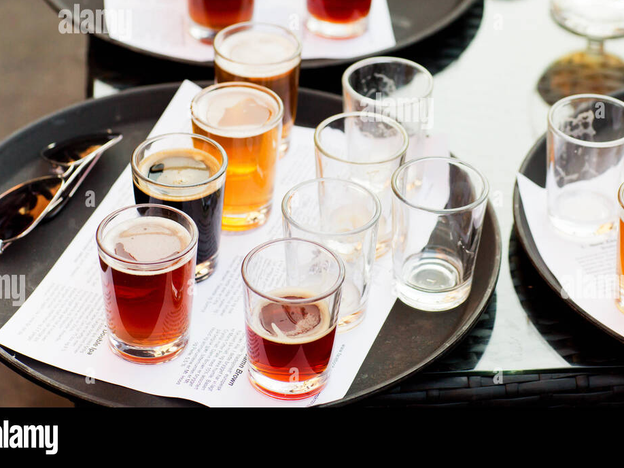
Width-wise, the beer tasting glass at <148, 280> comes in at 5.5 cm.
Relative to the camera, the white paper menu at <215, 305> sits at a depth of 102.4 cm.
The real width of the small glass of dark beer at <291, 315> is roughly 5.4 cm.
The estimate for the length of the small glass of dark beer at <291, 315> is 9.5 cm.
